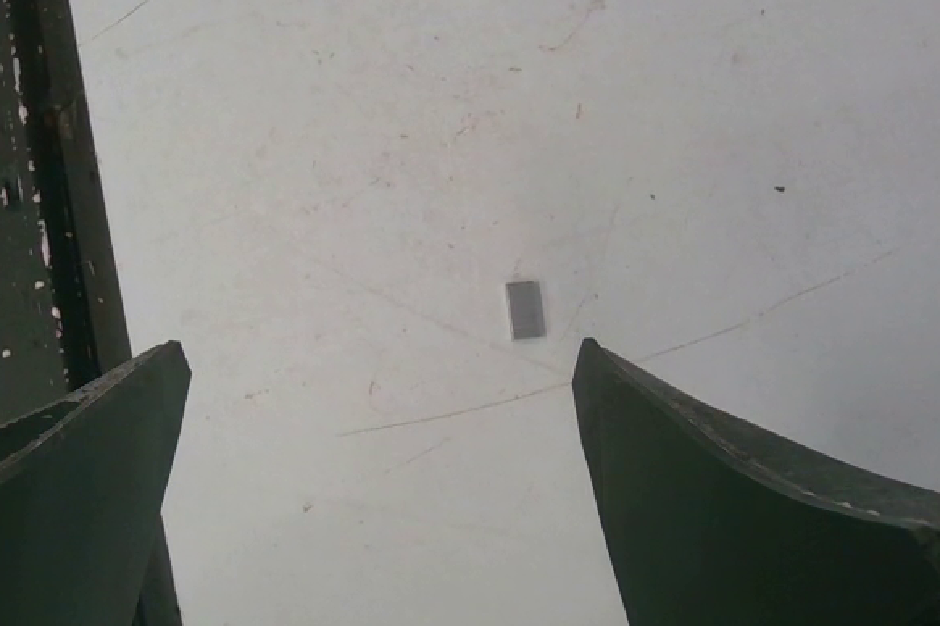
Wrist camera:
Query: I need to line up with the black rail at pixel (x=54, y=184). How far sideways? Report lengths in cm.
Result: Laterally, the black rail at pixel (x=54, y=184) lies away from the gripper tips by 17.4 cm left.
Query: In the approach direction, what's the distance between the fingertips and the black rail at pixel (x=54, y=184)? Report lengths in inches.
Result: The forward distance from the fingertips along the gripper's pointing direction to the black rail at pixel (x=54, y=184) is 7.5 in.
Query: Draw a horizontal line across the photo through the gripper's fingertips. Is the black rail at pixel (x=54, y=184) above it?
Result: Yes.
